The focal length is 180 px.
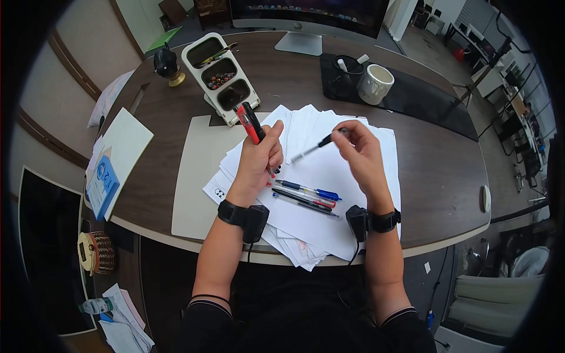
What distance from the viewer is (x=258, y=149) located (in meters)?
0.285

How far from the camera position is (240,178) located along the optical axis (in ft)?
0.960

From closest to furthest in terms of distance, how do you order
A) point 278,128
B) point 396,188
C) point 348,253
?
point 278,128 < point 348,253 < point 396,188

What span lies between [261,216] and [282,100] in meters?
0.322

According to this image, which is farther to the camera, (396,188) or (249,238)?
(396,188)

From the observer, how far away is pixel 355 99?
1.536 feet

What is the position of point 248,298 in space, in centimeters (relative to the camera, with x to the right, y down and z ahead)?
(-10.6, 33.6, 41.6)

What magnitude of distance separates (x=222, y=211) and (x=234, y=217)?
0.024 meters

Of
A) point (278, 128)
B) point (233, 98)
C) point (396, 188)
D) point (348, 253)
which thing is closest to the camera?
point (278, 128)

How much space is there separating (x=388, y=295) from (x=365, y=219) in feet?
0.613

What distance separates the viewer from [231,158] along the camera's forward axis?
0.397m

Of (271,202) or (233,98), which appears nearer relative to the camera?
(271,202)

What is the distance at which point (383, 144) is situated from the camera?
0.397 metres

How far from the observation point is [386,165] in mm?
388

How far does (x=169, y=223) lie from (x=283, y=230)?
269 millimetres

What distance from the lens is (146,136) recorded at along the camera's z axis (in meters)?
0.419

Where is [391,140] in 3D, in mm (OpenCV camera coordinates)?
(273, -99, 403)

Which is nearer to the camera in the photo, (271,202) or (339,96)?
(271,202)

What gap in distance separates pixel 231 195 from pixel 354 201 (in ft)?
0.820

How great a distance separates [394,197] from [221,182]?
0.405m

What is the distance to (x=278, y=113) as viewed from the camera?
0.424 metres

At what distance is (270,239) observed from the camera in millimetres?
348

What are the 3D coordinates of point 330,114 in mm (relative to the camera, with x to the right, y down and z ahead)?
(112, -162, 426)
